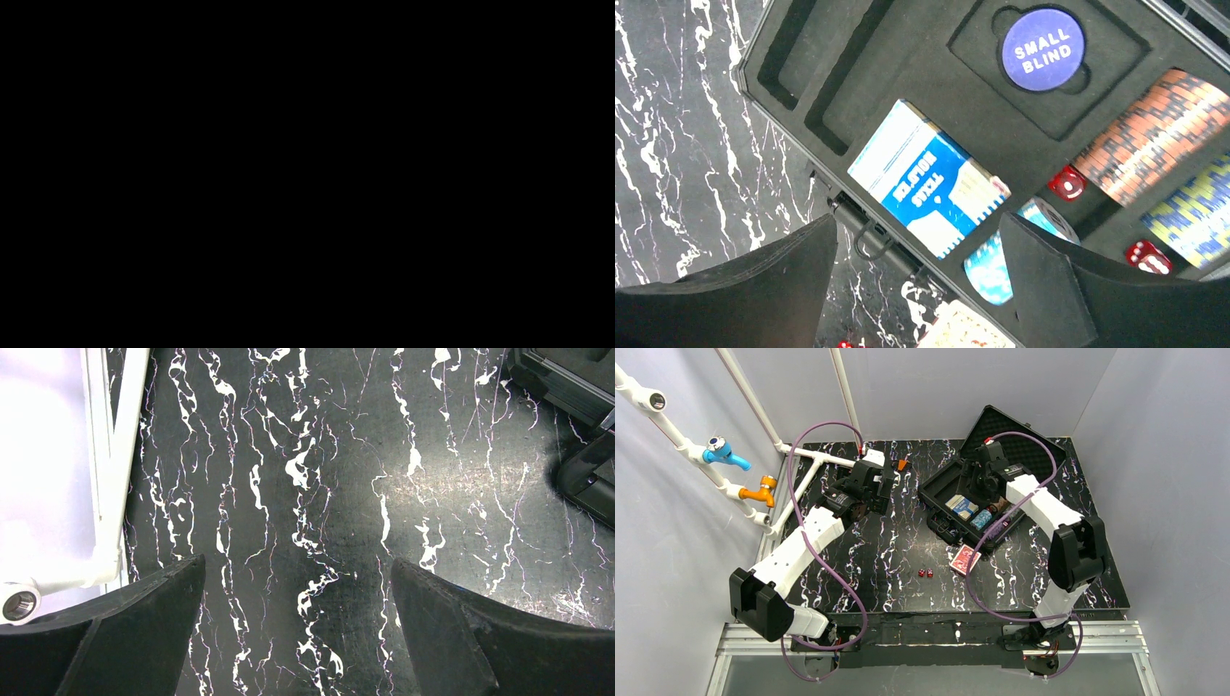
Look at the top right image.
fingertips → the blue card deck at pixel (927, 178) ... 55 millimetres
